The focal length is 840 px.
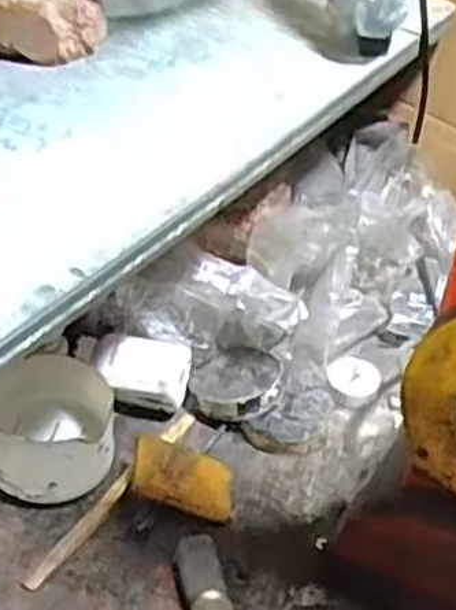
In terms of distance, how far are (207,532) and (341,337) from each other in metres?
0.217

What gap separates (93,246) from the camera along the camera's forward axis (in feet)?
1.551

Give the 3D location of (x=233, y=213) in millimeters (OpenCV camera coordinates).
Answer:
(4, -69, 655)

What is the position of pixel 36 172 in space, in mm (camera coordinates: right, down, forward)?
(-120, -82, 531)

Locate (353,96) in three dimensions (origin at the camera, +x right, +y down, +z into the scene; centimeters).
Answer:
(9.4, -15.4, 65.8)

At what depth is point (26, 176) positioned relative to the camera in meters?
0.528

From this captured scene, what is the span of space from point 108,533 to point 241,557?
0.291 ft

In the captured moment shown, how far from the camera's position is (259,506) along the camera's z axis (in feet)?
1.870

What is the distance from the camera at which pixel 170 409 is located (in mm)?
617

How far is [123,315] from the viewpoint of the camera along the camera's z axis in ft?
2.112

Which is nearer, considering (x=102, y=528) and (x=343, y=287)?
(x=102, y=528)

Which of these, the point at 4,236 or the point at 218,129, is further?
the point at 218,129

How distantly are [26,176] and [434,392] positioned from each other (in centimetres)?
27.9

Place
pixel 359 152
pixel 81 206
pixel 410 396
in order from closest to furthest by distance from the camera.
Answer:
pixel 410 396, pixel 81 206, pixel 359 152

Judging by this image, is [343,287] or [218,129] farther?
[343,287]

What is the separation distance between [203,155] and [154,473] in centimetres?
21.3

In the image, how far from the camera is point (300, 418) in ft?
2.039

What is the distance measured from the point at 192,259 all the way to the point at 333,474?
0.609ft

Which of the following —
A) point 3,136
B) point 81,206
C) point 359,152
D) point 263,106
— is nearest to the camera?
point 81,206

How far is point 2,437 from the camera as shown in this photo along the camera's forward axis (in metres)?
0.532

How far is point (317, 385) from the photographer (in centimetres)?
65.2

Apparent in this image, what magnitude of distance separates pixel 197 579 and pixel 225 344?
0.213 meters

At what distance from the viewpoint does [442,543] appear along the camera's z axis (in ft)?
1.527
